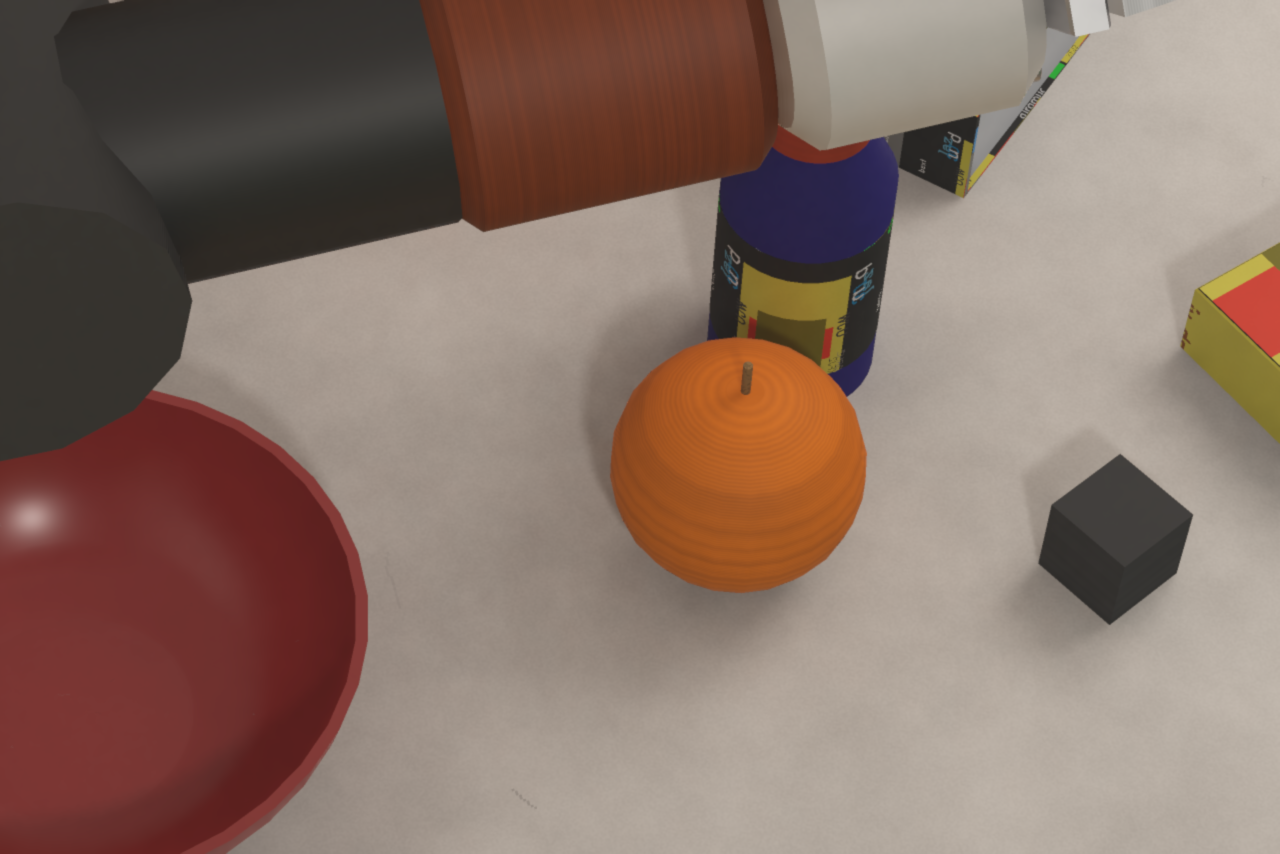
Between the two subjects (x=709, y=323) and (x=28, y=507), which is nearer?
(x=28, y=507)

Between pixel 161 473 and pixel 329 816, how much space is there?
101 mm

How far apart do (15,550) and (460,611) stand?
115mm

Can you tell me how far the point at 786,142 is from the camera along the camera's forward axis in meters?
0.83

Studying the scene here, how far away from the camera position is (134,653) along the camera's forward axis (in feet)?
2.73

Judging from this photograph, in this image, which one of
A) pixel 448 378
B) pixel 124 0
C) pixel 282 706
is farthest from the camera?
pixel 448 378

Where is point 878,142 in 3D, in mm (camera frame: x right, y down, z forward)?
(61, -73, 842)

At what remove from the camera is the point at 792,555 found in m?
0.82

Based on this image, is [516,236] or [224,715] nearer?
[224,715]

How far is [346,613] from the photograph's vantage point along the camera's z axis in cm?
80.4

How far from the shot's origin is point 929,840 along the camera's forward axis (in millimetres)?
813

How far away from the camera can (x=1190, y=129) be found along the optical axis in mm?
966

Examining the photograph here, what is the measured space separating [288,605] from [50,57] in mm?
373

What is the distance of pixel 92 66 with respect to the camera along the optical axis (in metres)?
0.47

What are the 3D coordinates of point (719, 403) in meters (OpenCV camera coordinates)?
(0.020, -0.006, 0.819)

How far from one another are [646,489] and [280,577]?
0.10 metres

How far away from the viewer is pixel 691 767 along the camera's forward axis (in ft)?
2.70

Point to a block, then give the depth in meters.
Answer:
[1114,538], 0.840 meters
